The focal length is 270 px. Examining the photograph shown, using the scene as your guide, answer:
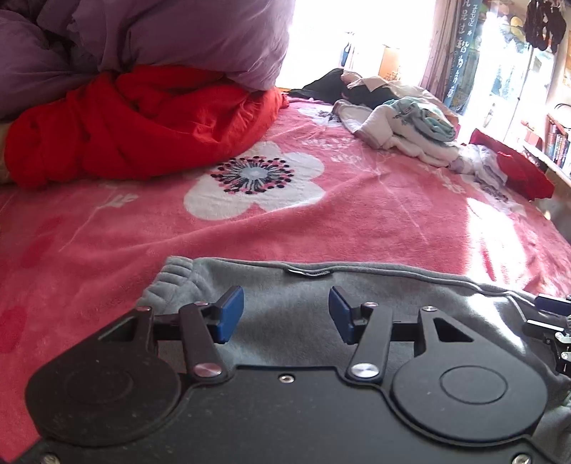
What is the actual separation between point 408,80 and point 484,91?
0.680m

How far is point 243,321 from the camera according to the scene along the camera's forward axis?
0.169 metres

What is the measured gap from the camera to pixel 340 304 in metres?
0.118

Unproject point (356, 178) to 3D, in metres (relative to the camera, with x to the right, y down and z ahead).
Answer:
(0.104, -0.078, 0.382)

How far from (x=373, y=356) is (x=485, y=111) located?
2.119m

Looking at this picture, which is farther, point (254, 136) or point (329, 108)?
point (329, 108)

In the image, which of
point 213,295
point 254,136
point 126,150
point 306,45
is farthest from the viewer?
point 306,45

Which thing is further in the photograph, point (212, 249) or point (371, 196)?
point (371, 196)

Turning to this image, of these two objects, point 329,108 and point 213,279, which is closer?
point 213,279

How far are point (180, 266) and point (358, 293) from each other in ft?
0.471

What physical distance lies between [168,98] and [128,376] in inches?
14.32

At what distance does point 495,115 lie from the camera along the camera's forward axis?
4.281 feet

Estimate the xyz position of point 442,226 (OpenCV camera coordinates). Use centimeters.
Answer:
(21.9, -0.6, 32.9)

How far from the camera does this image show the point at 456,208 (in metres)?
0.382

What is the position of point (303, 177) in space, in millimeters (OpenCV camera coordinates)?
(25, -77, 379)

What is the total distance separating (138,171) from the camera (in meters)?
0.293

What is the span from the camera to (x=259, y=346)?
15.9 cm

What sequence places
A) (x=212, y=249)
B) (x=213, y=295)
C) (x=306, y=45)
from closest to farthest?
1. (x=213, y=295)
2. (x=212, y=249)
3. (x=306, y=45)

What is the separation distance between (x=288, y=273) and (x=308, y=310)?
0.041 meters

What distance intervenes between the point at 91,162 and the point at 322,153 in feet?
1.228

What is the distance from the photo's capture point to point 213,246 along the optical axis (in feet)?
0.777

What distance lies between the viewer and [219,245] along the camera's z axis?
0.239m

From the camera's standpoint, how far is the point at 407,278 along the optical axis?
0.228 m
